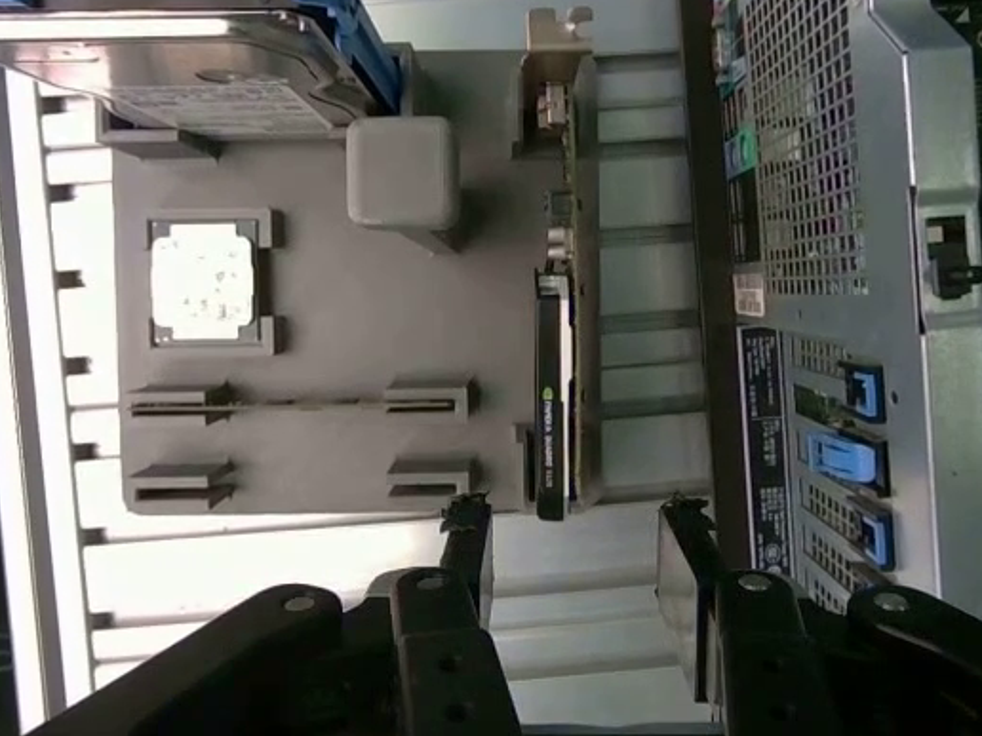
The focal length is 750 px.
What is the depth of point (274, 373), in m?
0.34
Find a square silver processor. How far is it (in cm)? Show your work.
Pixel: (202, 261)
Opposite edges: (203, 224), (206, 344)
Span in pixels = √((206 - 203)² + (344 - 224)²) = 120 px
True span ≈ 5.2 cm
Distance from the camera = focal length · true span / span in pixels = 750 · 5.2 / 120 = 32.5 cm
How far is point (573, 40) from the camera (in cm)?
21.9
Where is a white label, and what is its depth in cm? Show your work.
Pixel: (216, 109)
Opposite edges: (138, 112), (315, 108)
Span in pixels = √((315 - 138)² + (112 - 108)²) = 177 px
True span ≈ 6.5 cm
Distance from the camera = focal length · true span / span in pixels = 750 · 6.5 / 177 = 27.5 cm
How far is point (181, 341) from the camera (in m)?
0.32
